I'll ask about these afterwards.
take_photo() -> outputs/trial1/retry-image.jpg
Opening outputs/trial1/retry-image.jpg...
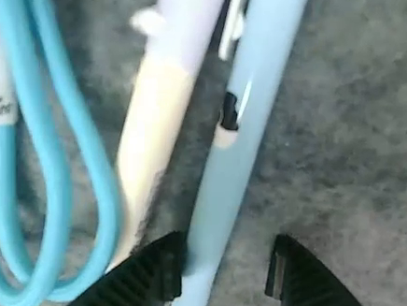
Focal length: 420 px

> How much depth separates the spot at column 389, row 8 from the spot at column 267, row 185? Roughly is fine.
About 2 centimetres.
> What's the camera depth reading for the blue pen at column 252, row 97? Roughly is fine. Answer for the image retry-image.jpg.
About 10 centimetres.
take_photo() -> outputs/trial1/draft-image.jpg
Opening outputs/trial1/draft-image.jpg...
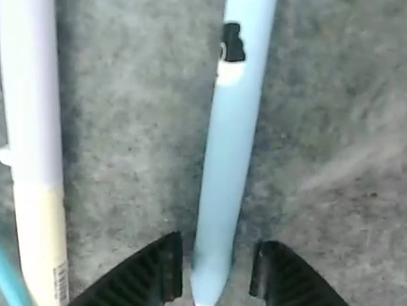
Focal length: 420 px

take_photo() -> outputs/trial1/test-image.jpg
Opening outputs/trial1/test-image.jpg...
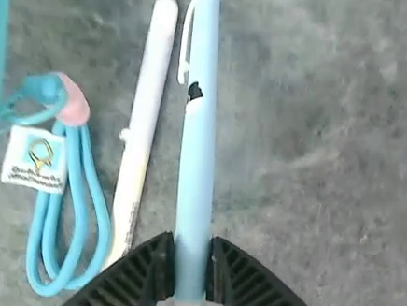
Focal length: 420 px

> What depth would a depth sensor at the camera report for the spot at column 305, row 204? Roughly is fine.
About 21 centimetres.
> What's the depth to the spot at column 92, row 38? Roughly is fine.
About 21 centimetres.
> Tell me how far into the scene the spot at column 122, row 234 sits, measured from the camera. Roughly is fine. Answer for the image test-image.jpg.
About 21 centimetres.
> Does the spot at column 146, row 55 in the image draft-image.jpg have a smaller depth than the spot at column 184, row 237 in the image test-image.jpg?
Yep.
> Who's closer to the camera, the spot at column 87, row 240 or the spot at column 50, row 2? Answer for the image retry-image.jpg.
The spot at column 50, row 2.
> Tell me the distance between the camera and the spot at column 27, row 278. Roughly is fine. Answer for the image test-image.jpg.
About 22 centimetres.
